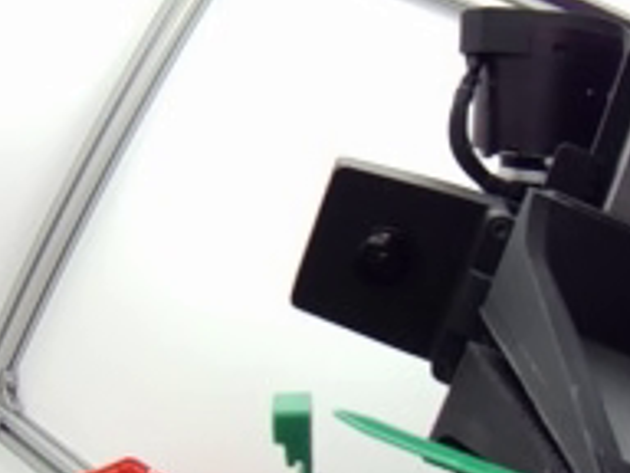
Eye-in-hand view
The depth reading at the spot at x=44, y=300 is 0.95m.
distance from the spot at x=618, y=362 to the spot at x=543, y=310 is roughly 0.02m
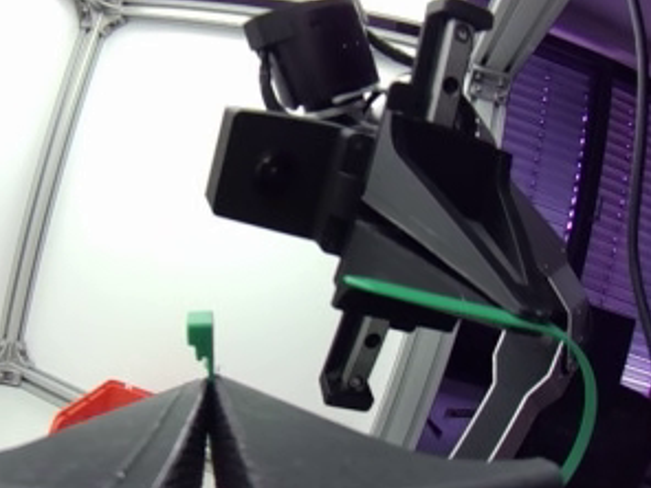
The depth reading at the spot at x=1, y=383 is 0.77m.
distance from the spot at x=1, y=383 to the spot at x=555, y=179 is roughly 2.69m
